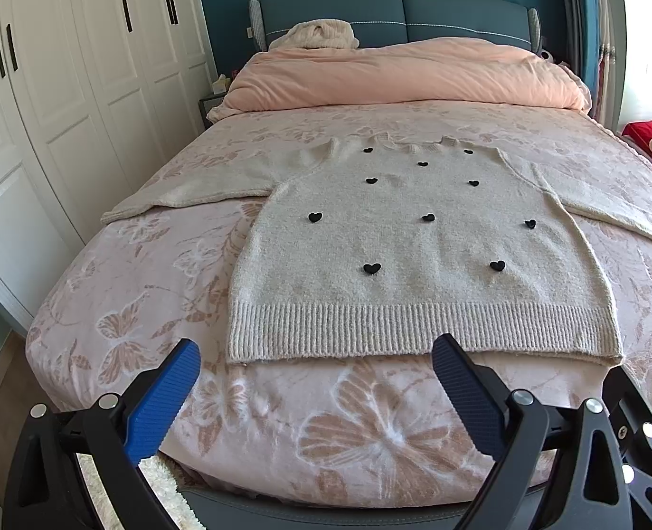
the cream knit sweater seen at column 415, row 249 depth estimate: 14 in
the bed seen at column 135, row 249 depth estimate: 17 in
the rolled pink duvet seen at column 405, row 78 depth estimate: 34 in
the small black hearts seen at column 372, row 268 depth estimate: 13 in
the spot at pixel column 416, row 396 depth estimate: 9 in
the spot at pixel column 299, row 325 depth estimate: 11 in
